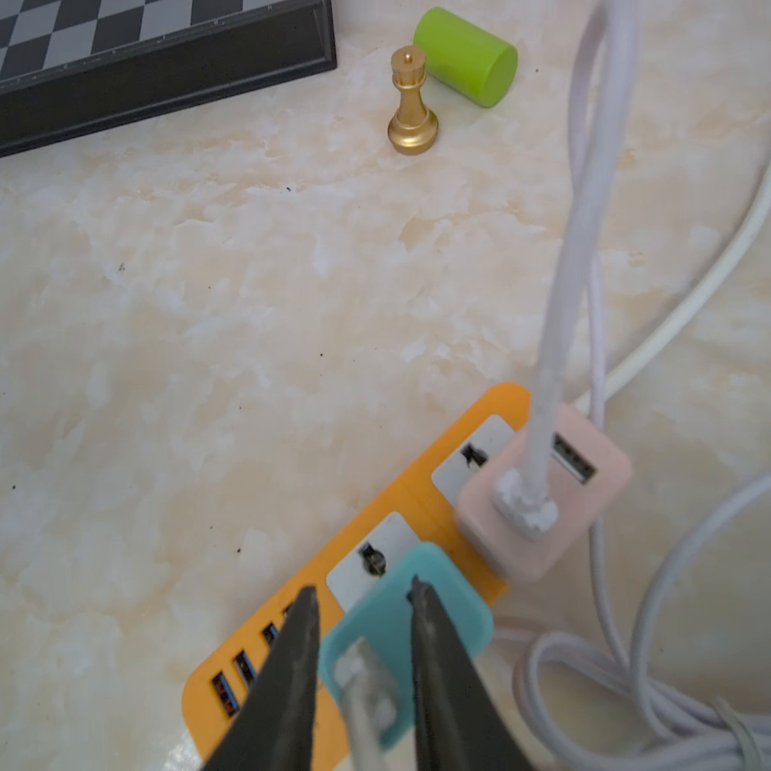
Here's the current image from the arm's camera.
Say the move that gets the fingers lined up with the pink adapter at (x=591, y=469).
right: 2.1 inches, then up: 0.8 inches
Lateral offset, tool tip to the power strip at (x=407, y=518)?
right: 0.5 inches
